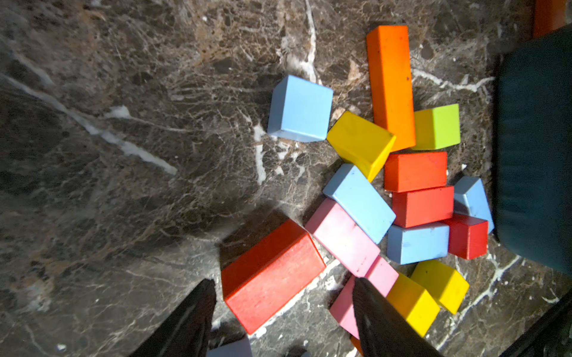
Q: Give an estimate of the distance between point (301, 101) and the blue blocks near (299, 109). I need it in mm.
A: 4
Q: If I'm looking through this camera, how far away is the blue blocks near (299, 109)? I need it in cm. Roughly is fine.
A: 11
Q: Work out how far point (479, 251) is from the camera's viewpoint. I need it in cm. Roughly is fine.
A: 18
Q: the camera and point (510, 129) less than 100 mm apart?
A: No.
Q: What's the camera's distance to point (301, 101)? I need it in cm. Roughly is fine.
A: 11
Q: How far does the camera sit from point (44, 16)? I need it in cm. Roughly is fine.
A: 10
